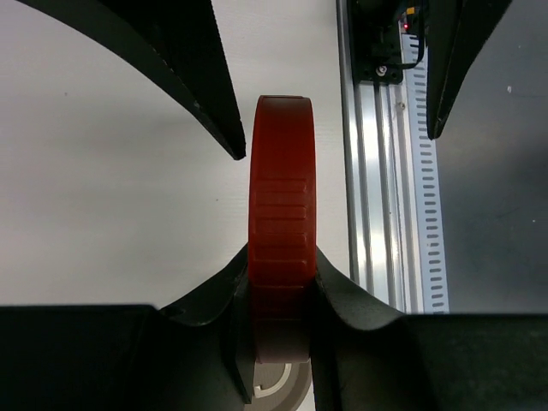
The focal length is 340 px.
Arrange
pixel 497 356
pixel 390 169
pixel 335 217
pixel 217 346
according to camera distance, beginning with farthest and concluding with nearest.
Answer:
1. pixel 390 169
2. pixel 335 217
3. pixel 217 346
4. pixel 497 356

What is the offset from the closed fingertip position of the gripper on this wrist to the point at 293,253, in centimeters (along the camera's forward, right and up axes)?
(-5.3, 0.3, 0.6)

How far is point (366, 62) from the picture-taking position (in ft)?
1.387

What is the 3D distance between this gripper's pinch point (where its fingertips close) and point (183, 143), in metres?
0.250

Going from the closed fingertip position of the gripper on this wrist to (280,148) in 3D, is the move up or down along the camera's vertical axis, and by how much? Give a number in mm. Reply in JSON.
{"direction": "up", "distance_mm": 37}

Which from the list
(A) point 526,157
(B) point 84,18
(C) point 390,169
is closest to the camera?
(B) point 84,18

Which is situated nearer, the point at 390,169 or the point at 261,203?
the point at 261,203

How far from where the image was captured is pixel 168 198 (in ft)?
1.151

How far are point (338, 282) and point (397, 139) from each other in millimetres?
383

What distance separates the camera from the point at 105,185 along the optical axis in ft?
1.098

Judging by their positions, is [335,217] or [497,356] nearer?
[497,356]

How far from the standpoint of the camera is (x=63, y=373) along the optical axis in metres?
0.031

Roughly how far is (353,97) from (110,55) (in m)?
0.282

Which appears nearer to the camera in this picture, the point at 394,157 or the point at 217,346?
the point at 217,346

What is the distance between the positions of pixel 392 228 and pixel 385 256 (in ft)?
0.121

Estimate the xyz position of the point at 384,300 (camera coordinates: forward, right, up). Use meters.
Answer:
(0.411, 0.131, -0.117)

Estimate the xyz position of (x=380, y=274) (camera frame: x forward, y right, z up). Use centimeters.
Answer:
(41.2, 12.6, -8.5)

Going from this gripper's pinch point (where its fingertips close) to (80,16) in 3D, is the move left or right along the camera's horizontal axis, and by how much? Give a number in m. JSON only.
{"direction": "left", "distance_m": 0.058}

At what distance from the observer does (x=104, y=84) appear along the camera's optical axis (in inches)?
13.46

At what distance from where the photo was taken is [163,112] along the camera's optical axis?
1.168 feet

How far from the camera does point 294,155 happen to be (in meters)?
0.101

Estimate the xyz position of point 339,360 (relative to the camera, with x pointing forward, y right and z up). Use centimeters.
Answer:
(6.1, 1.1, -2.8)

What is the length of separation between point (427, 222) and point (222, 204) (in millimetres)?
268

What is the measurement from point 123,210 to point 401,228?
32.5cm

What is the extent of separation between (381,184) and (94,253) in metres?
0.335

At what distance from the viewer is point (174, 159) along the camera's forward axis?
0.356 m

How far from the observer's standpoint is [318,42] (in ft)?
1.366
